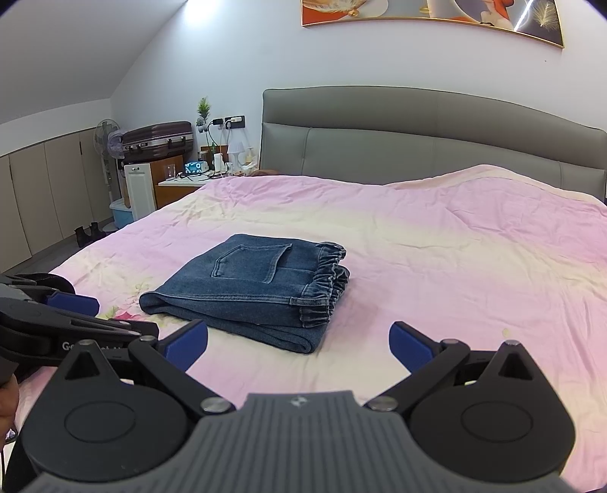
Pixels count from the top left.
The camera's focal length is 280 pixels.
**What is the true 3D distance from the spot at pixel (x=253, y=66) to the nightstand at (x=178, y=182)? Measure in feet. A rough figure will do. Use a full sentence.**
As the crow flies, the spot at pixel (x=253, y=66) to the nightstand at (x=178, y=182) is 3 feet.

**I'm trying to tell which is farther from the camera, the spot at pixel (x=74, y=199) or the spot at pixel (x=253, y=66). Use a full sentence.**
Seen from the camera, of the spot at pixel (x=74, y=199) and the spot at pixel (x=253, y=66) the further one is the spot at pixel (x=74, y=199).

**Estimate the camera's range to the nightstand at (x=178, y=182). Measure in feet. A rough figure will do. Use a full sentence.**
From the look of it, the nightstand at (x=178, y=182) is 5 feet from the camera.

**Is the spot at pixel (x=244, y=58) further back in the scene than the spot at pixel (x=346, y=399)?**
yes

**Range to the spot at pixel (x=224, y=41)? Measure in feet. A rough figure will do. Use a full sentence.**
The depth of the spot at pixel (x=224, y=41) is 5 feet.

